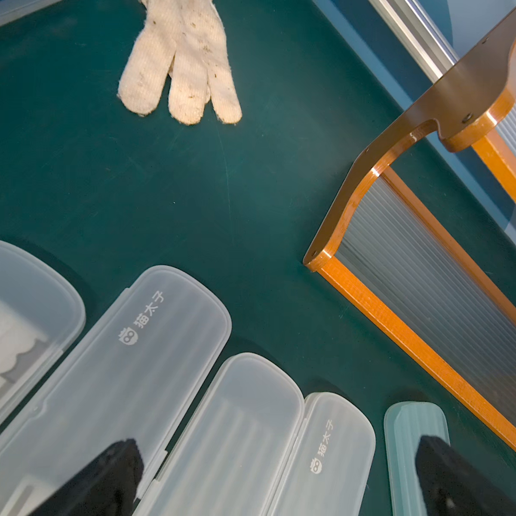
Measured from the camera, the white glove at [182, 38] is 261 mm away.
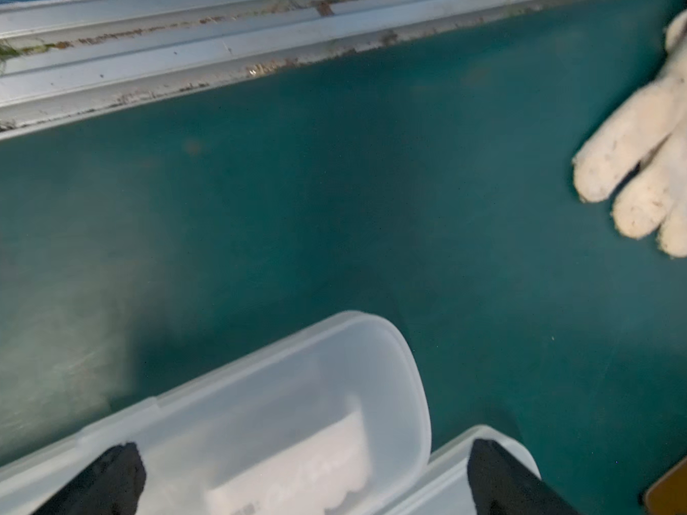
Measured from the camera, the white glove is 193 mm away.
